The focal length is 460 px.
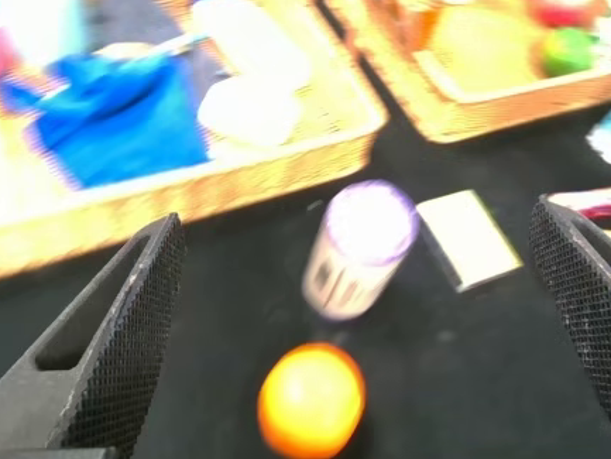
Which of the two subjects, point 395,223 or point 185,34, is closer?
point 395,223

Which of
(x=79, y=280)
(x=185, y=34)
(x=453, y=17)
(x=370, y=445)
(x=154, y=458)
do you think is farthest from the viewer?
(x=453, y=17)

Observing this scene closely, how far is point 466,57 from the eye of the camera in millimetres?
629

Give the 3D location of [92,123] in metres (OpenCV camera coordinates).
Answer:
(-0.174, -0.086, 0.378)

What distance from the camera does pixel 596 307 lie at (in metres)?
0.091

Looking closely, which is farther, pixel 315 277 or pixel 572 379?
pixel 572 379

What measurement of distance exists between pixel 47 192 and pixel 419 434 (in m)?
0.367

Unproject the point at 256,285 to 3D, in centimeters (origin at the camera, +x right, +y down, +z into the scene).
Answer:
(-4.2, 4.9, 39.5)

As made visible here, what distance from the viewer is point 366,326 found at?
39.2 cm

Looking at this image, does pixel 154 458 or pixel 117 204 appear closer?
pixel 154 458

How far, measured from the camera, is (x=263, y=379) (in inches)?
13.90

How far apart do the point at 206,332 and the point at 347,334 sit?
0.383 feet

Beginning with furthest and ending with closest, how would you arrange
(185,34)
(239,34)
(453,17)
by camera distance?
(453,17) → (239,34) → (185,34)

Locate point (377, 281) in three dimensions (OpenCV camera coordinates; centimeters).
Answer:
(5.2, 3.8, 32.9)

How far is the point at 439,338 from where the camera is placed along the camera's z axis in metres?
0.398

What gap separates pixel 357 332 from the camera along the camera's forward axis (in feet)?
1.271

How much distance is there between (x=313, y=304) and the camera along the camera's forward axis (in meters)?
0.389

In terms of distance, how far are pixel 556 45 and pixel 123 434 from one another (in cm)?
68.8

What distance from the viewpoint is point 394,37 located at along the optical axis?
534 millimetres

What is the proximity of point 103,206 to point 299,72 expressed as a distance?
284 mm

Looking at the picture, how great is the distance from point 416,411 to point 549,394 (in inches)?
4.99

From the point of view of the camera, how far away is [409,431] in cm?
35.0

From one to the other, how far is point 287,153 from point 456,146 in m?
0.240
